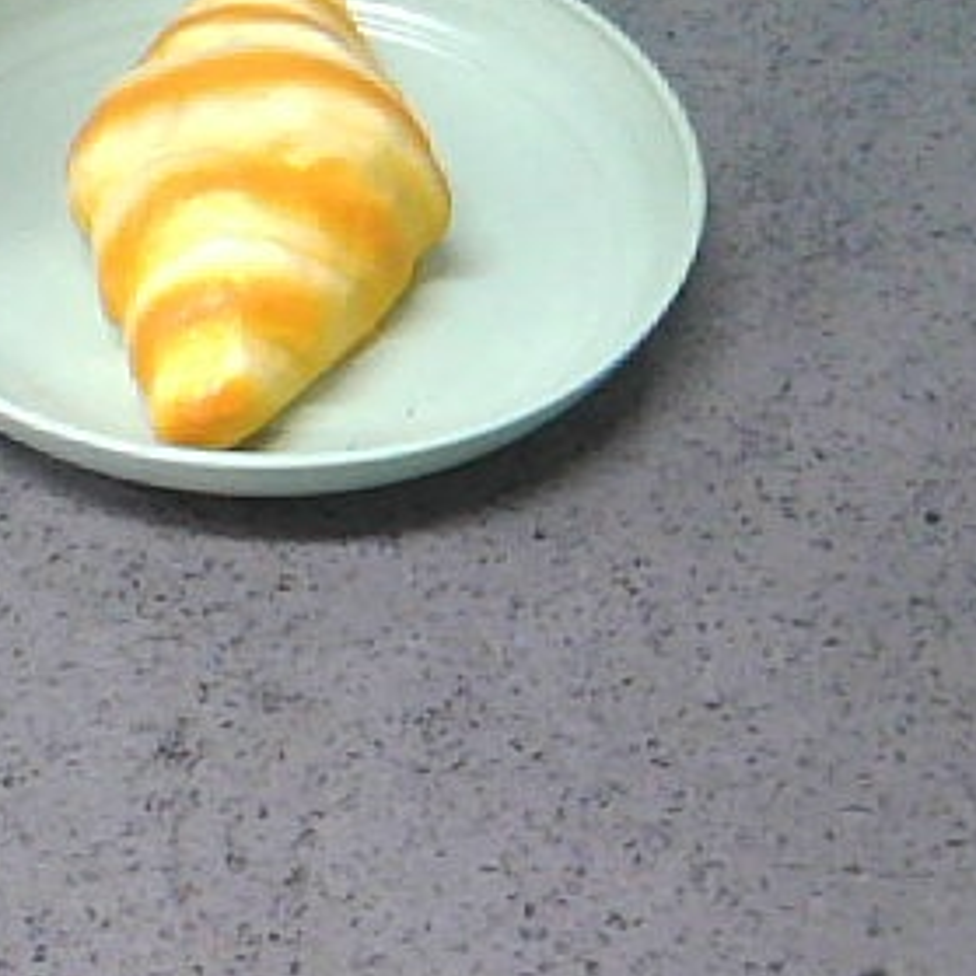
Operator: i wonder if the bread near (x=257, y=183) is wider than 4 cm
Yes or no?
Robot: Yes
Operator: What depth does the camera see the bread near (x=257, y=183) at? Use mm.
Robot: 354 mm
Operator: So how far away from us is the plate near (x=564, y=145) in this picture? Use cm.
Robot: 41.7 cm
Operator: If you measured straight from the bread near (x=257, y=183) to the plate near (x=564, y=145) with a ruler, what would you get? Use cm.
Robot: 10.1 cm
